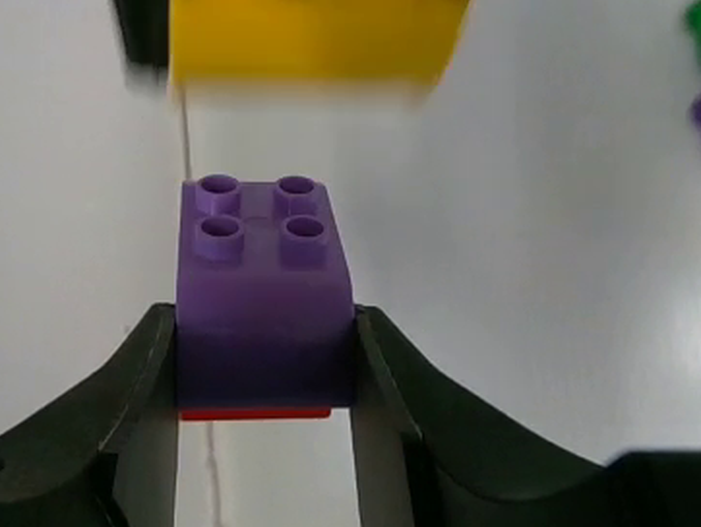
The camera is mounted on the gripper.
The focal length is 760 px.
> Which sits in front relative to the camera, point x=556, y=80 or the purple four-stud brick located at x=264, y=278?
That's the purple four-stud brick located at x=264, y=278.
> camera-to-point x=496, y=109 minus camera-to-point x=196, y=415?
7.7 inches behind.
> How far is point x=229, y=452 from where the picture was taken?
It's roughly 15.0 inches from the lens.
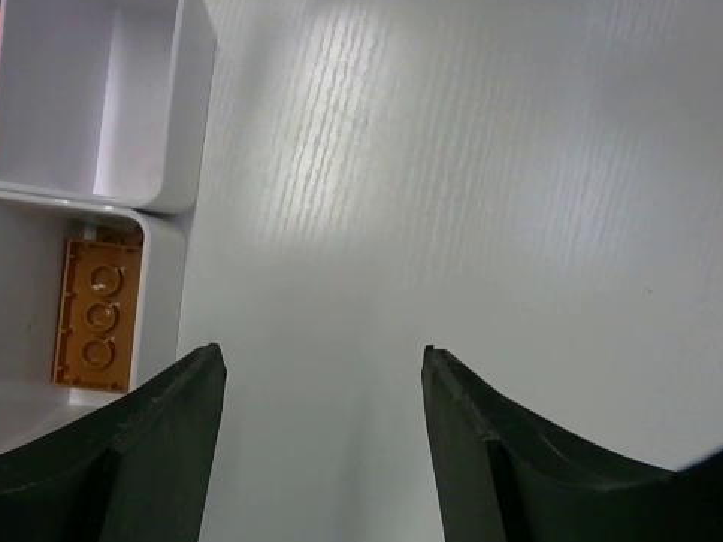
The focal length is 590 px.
> Which sits in front relative to the camera, the white square-celled plastic tray located at x=185, y=111 or point x=211, y=451?
That's point x=211, y=451.
> camera-to-point x=596, y=356 minus camera-to-flat orange-brown brick located at x=96, y=315?
1.6 inches behind.
> How far is point x=139, y=148 from where the picture was taken?
It's roughly 10.5 inches from the lens.
